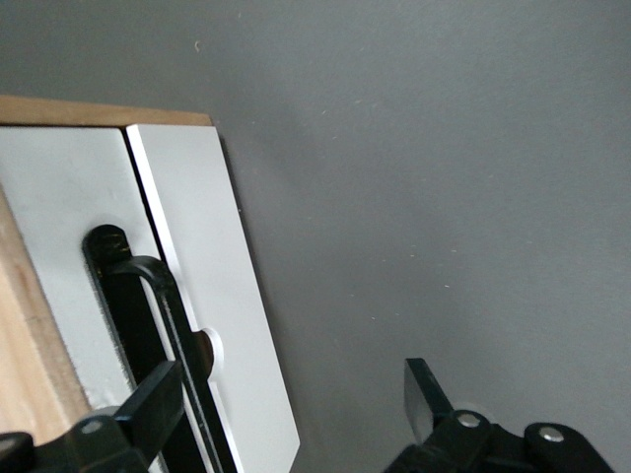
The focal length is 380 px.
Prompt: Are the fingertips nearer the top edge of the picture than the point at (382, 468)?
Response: yes

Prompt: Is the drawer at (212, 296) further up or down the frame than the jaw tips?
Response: up

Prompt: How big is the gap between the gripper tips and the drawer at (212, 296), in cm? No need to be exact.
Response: 13 cm

